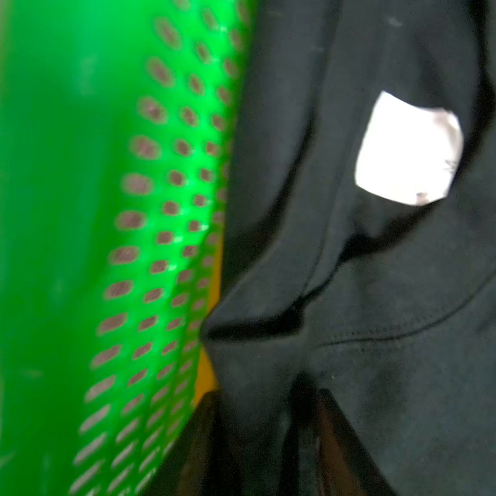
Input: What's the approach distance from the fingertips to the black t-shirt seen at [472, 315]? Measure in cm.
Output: ~1.5 cm
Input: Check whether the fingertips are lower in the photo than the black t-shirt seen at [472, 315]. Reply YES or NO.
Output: YES
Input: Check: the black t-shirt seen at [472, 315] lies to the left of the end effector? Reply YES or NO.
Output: NO
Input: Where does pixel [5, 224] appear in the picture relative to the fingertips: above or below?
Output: above
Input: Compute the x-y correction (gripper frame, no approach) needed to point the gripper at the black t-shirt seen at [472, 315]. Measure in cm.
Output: 7.3 cm to the right, 2.2 cm up
